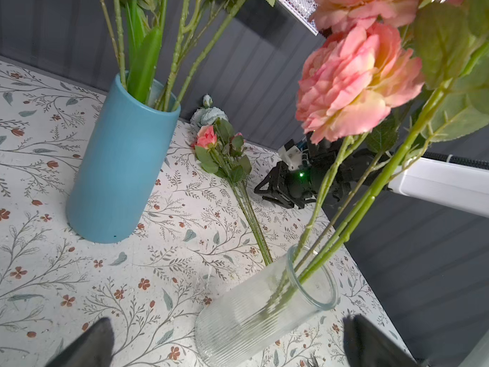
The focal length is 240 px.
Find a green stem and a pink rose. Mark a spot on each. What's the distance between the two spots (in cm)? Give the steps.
Green stem: at (238, 5), depth: about 22.8 cm
Pink rose: at (363, 75), depth: about 13.6 cm
Gap across the image: about 12.6 cm
Depth gap = 22.8 - 13.6 = 9.2 cm
Distance = sqrt(gap across the image^2 + depth gap^2) = sqrt(12.6^2 + 9.2^2) = 15.6 cm
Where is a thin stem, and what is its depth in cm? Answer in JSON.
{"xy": [120, 39], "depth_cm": 22.1}
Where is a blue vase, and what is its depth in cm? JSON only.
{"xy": [127, 148], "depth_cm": 25.3}
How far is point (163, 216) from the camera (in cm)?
44.3
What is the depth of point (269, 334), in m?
0.266
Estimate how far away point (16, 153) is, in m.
0.359
